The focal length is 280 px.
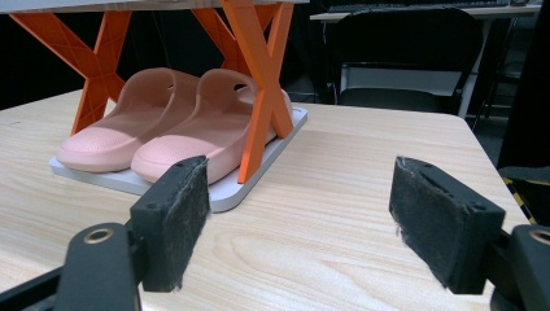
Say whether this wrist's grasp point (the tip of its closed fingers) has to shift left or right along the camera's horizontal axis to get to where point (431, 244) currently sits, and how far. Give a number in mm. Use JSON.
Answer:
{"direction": "right", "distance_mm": 34}

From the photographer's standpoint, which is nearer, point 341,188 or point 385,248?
point 385,248

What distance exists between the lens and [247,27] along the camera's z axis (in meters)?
0.216

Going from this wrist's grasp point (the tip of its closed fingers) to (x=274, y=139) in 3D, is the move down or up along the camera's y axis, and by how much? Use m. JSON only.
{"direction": "up", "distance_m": 0.026}

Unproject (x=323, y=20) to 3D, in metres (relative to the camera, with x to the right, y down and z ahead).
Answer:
(0.263, -0.724, 1.504)

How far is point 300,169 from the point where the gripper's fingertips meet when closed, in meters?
0.190

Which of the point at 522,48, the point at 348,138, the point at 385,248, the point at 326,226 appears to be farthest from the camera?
the point at 522,48

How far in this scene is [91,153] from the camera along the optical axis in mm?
273

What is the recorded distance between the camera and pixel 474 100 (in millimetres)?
1739

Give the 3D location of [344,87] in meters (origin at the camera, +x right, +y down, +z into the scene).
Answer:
(0.483, -0.469, 1.948)

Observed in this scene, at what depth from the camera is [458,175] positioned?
279 millimetres

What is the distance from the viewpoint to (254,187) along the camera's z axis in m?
0.275

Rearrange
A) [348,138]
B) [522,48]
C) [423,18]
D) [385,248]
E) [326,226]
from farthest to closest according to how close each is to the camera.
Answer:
1. [522,48]
2. [423,18]
3. [348,138]
4. [326,226]
5. [385,248]

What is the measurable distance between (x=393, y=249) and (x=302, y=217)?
0.072 metres

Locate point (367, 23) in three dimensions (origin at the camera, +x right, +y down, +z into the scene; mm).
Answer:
(274, -386, 824)

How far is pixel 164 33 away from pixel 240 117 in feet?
5.199

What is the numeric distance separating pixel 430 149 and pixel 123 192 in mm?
337

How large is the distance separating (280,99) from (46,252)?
0.242 metres

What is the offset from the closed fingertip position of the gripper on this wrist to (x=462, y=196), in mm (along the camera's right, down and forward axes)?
(38, 4, -42)

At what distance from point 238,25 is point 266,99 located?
0.265ft

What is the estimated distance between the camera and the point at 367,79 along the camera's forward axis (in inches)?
71.10

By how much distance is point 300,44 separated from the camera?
2148 mm

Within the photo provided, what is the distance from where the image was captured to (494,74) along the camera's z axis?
160.3 centimetres

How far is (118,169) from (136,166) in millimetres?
48

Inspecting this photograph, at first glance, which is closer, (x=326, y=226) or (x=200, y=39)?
(x=326, y=226)

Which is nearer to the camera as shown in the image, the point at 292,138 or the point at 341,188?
the point at 341,188

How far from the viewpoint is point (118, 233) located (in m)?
0.062
